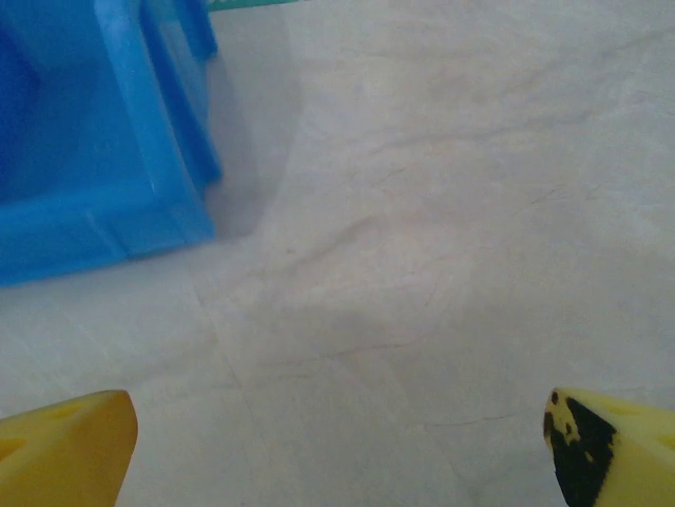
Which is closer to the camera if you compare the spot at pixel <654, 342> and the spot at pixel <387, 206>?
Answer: Weighing the spot at pixel <654, 342> against the spot at pixel <387, 206> for camera distance, the nearer is the spot at pixel <654, 342>.
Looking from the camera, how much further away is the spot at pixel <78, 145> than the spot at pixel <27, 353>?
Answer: Seen from the camera, the spot at pixel <78, 145> lies further off than the spot at pixel <27, 353> by about 8 centimetres.
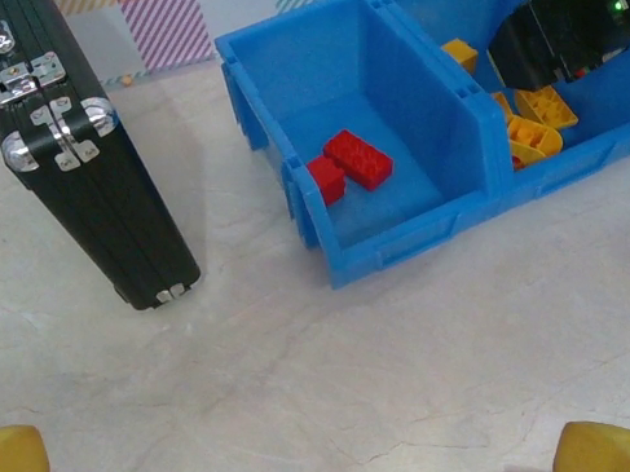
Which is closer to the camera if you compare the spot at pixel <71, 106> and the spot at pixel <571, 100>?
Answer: Weighing the spot at pixel <71, 106> against the spot at pixel <571, 100> for camera distance, the nearer is the spot at pixel <71, 106>.
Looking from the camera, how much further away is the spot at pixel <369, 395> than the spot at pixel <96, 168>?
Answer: Seen from the camera, the spot at pixel <369, 395> lies further off than the spot at pixel <96, 168> by about 10 centimetres.
